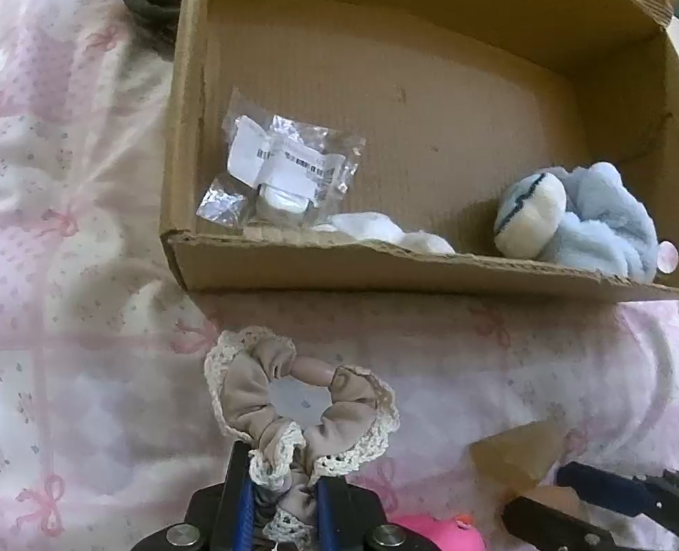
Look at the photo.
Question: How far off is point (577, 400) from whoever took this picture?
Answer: 7.5 inches

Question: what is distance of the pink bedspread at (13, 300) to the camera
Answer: 5.1 inches

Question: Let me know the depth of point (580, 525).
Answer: 4.9 inches

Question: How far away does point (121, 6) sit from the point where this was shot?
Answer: 8.4 inches

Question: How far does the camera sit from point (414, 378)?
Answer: 6.7 inches

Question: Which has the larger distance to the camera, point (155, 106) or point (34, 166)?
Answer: Point (155, 106)

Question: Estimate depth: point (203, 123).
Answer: 7.1 inches

